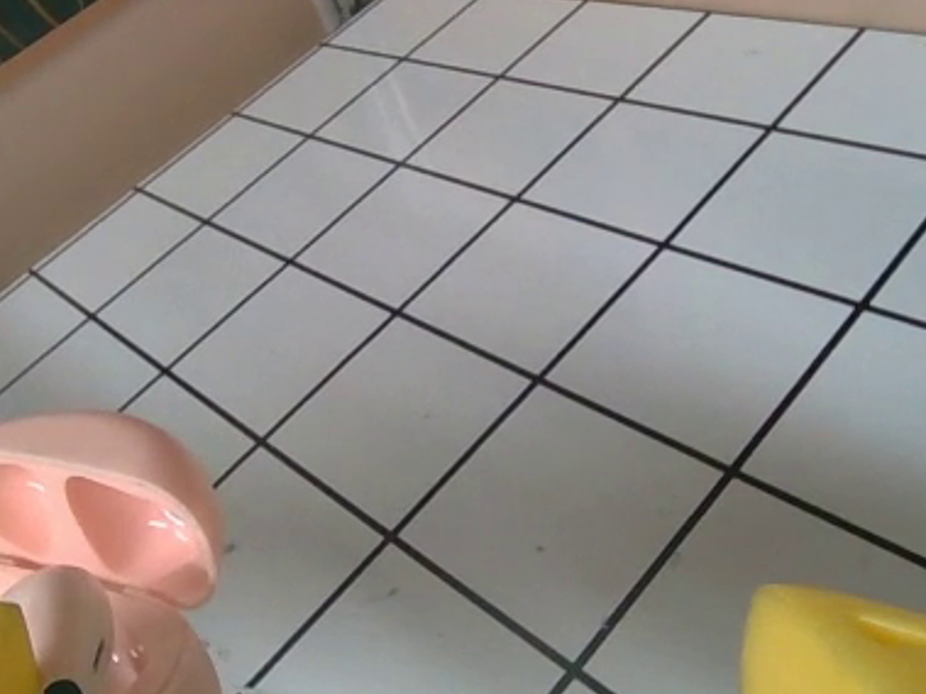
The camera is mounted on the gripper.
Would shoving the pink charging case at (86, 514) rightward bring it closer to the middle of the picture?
yes
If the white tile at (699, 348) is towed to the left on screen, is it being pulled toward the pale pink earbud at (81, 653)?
yes
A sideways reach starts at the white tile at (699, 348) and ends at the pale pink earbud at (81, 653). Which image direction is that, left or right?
left
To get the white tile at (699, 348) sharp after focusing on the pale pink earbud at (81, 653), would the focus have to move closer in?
no
